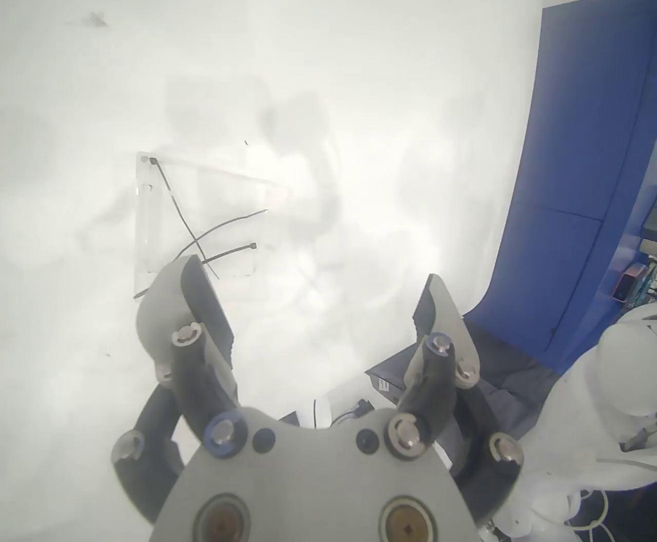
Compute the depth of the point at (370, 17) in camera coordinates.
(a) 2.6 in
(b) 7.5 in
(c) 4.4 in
(b) 7.5 in
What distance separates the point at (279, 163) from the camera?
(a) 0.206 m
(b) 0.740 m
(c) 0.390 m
(a) 0.206 m
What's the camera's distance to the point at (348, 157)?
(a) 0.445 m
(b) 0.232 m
(b) 0.232 m
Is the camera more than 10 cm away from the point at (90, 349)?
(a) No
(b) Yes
(b) Yes
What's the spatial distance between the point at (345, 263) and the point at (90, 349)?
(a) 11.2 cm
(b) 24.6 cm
(b) 24.6 cm
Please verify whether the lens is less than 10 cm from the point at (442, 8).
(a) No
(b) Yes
(a) No
